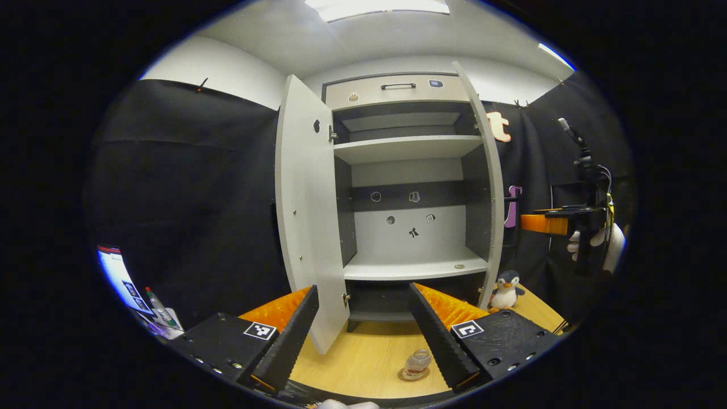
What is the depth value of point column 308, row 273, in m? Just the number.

0.331

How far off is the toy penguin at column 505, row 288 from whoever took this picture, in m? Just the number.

0.514

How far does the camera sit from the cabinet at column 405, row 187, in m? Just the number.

0.737

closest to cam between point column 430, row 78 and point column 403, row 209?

point column 430, row 78

